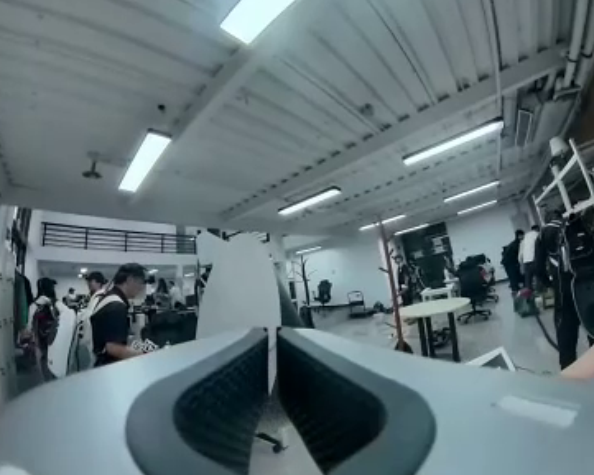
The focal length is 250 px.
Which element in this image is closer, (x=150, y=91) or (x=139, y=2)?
(x=139, y=2)

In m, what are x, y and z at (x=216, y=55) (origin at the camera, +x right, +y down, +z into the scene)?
(-0.538, -1.255, 1.374)

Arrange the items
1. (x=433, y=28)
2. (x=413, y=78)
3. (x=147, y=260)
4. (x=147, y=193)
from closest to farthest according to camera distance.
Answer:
(x=433, y=28)
(x=413, y=78)
(x=147, y=193)
(x=147, y=260)

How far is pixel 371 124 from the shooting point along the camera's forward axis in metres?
2.53

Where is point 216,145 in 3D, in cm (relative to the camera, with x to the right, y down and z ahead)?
(-88.0, -100.8, 250.1)

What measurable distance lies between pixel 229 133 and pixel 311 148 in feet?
3.46

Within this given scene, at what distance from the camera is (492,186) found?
174.69 inches

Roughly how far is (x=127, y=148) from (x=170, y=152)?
1.933 feet

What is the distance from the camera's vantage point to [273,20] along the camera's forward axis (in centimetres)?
93.0

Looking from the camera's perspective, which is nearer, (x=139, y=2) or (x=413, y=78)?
(x=139, y=2)

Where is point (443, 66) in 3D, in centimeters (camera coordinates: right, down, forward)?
(134.8, -146.7, 175.3)

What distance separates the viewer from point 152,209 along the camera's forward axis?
3.62 m

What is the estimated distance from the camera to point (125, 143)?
6.831ft

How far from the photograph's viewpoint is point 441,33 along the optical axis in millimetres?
1399

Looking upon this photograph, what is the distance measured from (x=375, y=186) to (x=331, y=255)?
1729mm

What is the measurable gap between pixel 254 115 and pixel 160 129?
0.93m

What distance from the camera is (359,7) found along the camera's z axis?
46.25 inches

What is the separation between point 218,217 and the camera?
4.35 meters

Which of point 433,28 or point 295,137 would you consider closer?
point 433,28

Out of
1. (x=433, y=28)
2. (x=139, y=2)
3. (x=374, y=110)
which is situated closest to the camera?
(x=139, y=2)

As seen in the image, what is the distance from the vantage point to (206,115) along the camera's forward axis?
1.73m

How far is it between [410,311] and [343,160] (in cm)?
211.4

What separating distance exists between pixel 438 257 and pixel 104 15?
6406 millimetres
